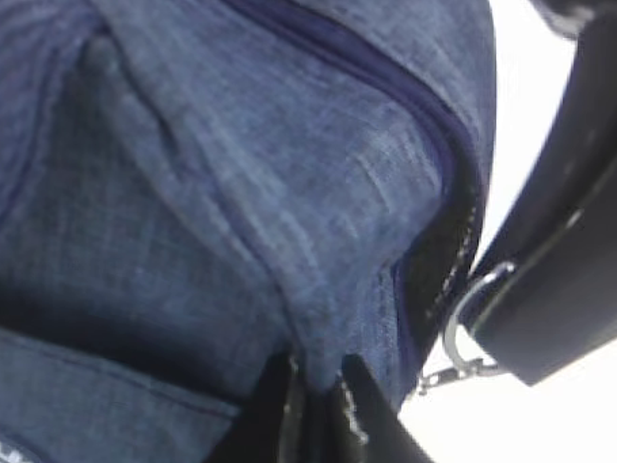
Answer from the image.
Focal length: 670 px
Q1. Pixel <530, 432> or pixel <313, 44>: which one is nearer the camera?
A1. Pixel <313, 44>.

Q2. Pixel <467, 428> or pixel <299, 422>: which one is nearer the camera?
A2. Pixel <299, 422>.

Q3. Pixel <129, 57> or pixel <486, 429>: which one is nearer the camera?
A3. Pixel <129, 57>.

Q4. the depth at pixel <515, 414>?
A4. Depth: 28.1 centimeters.

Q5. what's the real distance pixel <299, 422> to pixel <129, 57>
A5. They're about 5.5 centimeters apart.

